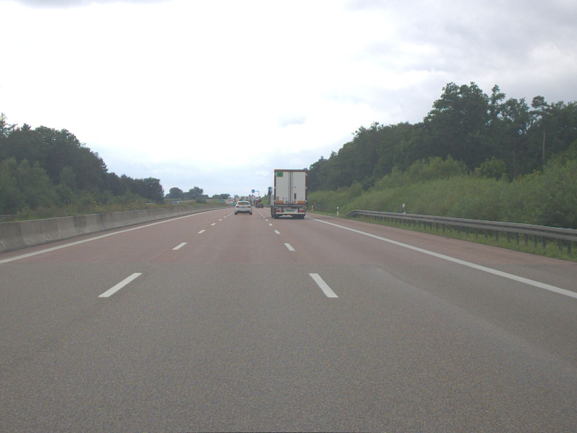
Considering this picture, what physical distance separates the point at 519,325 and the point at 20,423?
26.8 feet

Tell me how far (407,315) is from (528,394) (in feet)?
21.7

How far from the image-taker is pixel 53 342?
13101mm

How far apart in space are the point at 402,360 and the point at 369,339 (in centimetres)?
172

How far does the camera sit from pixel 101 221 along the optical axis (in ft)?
178

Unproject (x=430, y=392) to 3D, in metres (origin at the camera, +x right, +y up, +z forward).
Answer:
(1.14, -1.40, 9.92)

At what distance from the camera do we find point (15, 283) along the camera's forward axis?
21.5 metres

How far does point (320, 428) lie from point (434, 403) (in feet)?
4.70

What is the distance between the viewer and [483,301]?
18.6 metres

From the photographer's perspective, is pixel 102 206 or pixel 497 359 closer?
pixel 497 359

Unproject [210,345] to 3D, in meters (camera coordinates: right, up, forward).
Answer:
(-0.81, -1.34, 12.91)

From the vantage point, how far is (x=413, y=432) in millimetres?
8119

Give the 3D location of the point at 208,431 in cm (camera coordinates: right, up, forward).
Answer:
(-53, -141, 817)

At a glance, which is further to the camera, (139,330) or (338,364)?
(139,330)

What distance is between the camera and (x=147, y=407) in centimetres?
912

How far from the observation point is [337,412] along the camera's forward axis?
899cm

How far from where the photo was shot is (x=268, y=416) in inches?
345

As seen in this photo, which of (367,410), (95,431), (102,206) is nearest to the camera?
(95,431)

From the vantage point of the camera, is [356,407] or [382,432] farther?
[356,407]

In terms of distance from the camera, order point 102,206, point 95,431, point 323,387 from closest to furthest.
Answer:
point 95,431, point 323,387, point 102,206

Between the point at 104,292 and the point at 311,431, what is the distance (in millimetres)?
11964

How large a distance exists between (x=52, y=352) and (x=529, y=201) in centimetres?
4259

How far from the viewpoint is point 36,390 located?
9.79 meters
